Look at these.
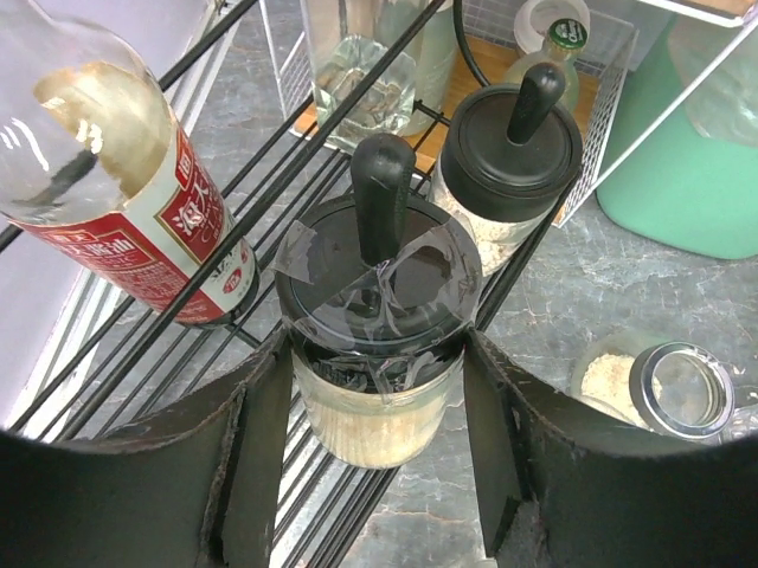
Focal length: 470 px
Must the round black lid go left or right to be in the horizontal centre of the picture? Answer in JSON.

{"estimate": "left"}

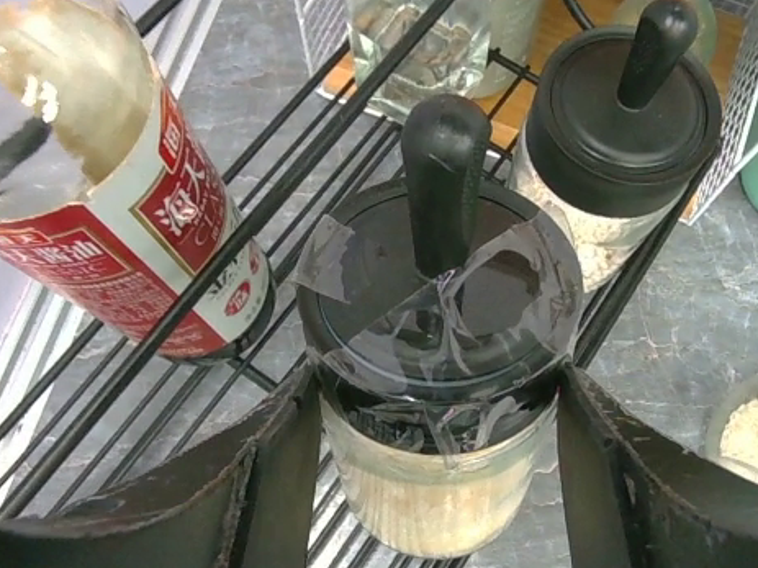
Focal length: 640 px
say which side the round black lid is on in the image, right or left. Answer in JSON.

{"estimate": "right"}

